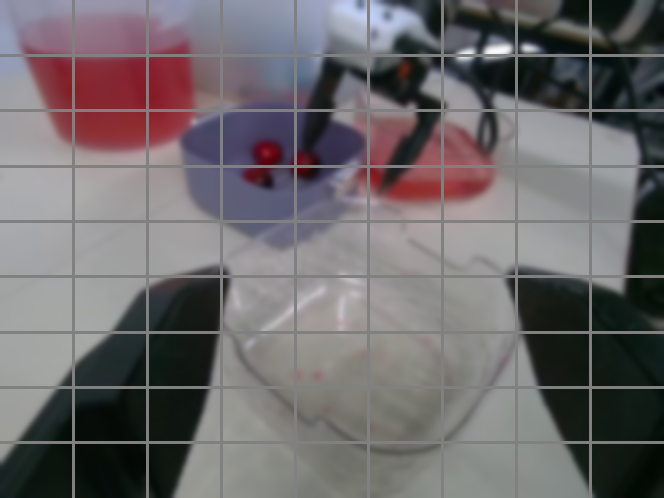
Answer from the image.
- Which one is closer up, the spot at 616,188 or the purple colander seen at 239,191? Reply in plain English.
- The purple colander seen at 239,191, by the look of it.
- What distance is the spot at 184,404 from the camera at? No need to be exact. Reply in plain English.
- 3 in from the camera.
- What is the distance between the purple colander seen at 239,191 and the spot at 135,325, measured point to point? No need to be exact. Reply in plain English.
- About 11 in.
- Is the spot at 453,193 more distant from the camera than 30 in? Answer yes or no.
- no
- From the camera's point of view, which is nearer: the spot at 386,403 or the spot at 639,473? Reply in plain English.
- The spot at 639,473, by the look of it.
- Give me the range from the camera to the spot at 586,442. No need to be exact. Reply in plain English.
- 3 in from the camera.
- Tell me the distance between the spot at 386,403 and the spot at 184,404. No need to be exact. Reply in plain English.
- Estimated: 8 in.
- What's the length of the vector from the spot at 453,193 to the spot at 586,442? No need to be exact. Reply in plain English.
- The distance is about 15 in.
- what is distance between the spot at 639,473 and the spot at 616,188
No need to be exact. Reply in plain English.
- Estimated: 21 in.
